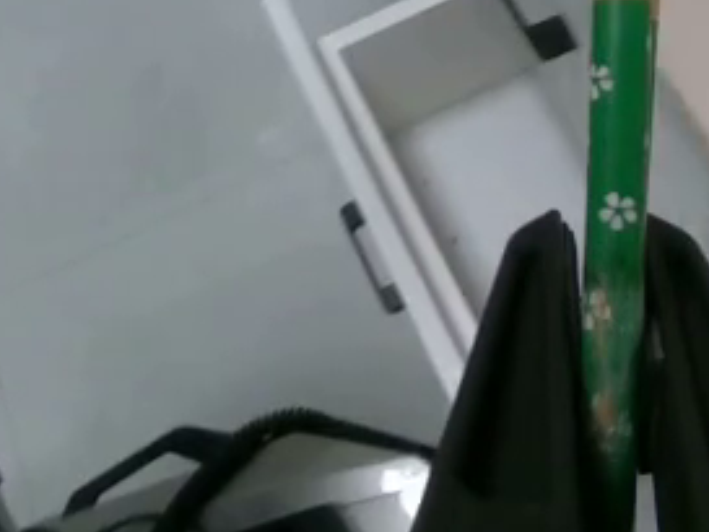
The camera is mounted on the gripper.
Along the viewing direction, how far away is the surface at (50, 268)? In camera coordinates, the surface at (50, 268) has a depth of 134.4 cm.
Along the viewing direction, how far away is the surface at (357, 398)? In camera coordinates, the surface at (357, 398) has a depth of 113.0 cm.
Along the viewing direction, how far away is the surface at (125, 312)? In camera coordinates, the surface at (125, 312) has a depth of 128.2 cm.
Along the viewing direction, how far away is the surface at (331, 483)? In camera coordinates, the surface at (331, 483) has a depth of 86.3 cm.
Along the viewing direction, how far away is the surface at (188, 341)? In camera coordinates, the surface at (188, 341) has a depth of 123.6 cm.
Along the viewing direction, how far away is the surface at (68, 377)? In camera coordinates, the surface at (68, 377) has a depth of 128.0 cm.
